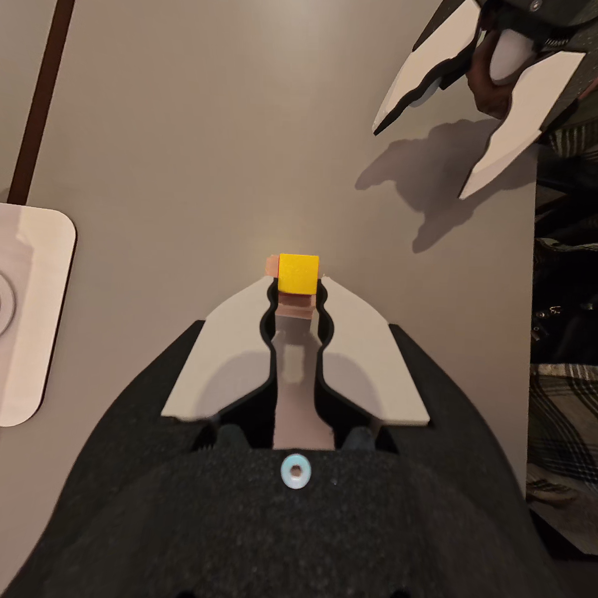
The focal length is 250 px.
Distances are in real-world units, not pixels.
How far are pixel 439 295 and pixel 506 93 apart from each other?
0.609 ft

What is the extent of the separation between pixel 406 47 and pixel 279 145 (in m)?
0.209

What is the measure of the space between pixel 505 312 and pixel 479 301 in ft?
0.105

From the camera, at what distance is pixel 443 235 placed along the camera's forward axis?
0.966 ft

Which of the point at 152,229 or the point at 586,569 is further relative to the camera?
the point at 586,569

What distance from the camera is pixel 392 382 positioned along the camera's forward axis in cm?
7.2

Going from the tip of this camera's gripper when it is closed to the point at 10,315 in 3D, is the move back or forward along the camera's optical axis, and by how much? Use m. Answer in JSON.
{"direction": "forward", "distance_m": 0.113}

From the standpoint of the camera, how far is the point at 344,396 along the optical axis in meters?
0.068

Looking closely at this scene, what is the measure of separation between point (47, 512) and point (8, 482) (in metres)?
0.049

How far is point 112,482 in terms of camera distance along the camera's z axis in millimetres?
50

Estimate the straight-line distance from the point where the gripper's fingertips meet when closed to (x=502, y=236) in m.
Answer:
0.293

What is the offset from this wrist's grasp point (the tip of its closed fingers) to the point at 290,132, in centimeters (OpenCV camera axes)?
(-0.9, -18.7, 15.4)

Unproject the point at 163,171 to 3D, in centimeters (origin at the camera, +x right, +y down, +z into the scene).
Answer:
(-15.4, -14.6, 28.6)

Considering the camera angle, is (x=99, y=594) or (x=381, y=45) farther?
(x=381, y=45)

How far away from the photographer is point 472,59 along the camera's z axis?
201 millimetres

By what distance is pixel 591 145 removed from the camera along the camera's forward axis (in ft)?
0.882

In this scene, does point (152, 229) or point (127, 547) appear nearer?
point (127, 547)

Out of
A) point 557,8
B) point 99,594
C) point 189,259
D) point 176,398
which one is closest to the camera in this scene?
point 99,594

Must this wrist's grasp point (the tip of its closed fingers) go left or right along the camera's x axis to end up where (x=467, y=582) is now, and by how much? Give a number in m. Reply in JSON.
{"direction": "right", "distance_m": 0.026}

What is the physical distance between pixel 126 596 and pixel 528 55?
32.1 centimetres

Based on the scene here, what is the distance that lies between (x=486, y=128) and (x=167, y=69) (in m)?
0.392

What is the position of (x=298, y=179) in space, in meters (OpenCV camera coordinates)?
(-0.001, -0.139, 0.293)

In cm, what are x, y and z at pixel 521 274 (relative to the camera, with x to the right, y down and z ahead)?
(26.1, -2.8, 29.4)

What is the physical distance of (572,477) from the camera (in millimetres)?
295

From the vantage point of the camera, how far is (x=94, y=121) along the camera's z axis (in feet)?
0.941

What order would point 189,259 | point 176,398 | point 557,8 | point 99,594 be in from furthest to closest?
point 189,259 → point 557,8 → point 176,398 → point 99,594

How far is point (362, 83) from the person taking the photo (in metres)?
0.307
